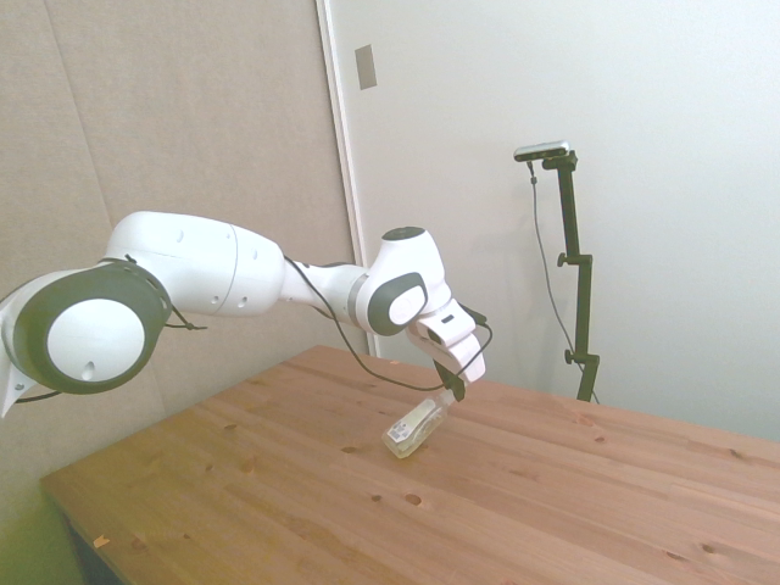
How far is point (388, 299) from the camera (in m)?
0.674
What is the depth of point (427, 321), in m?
0.764
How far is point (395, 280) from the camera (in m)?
0.687
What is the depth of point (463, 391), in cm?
88.2
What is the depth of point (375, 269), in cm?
70.4
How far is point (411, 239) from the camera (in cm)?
70.9
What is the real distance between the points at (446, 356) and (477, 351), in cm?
6.2
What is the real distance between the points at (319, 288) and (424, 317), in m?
0.172
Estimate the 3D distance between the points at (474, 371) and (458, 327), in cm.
7.7
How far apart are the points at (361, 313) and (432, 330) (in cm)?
12.7
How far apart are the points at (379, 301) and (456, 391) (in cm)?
29.1
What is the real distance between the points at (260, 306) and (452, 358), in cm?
35.2
